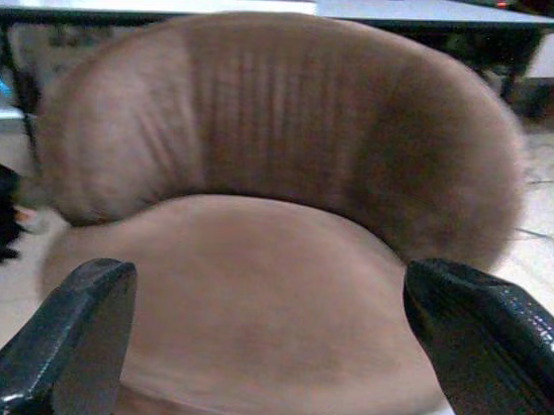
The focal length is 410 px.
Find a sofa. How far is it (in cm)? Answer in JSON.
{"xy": [259, 273], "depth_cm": 65.0}
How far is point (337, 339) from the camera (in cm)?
56.4
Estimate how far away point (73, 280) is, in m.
0.08
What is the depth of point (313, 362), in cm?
54.1
